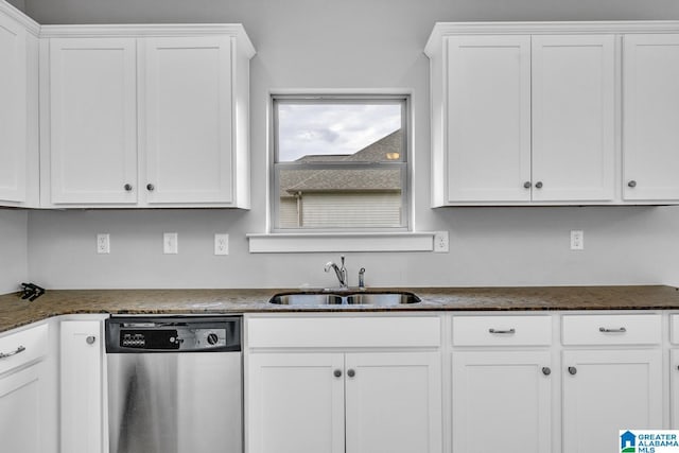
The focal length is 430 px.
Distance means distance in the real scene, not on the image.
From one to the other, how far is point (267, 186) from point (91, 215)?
3.68ft

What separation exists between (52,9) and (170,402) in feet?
8.32

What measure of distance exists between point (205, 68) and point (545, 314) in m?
2.18

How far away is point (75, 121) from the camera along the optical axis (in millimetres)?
2361

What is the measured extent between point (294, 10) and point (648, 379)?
283 cm

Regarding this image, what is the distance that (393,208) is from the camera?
2832mm

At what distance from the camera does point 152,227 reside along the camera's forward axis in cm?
271

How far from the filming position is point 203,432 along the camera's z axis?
79.8 inches

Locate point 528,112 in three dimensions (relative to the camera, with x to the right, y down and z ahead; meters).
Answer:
(1.04, -0.62, 2.36)

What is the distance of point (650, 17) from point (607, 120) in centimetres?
97

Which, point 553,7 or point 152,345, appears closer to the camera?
point 152,345

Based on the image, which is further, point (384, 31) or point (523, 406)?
point (384, 31)

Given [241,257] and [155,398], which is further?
[241,257]

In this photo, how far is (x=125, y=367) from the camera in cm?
204

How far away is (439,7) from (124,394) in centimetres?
281

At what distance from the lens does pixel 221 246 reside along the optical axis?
107 inches

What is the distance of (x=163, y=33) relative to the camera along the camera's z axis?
2346 millimetres

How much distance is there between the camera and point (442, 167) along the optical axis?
240 centimetres

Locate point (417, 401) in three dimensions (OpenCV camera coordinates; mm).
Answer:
(377, 845, 2078)

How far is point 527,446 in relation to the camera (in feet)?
6.84

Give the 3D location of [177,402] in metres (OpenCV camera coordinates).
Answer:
(-0.76, 0.83, 2.03)
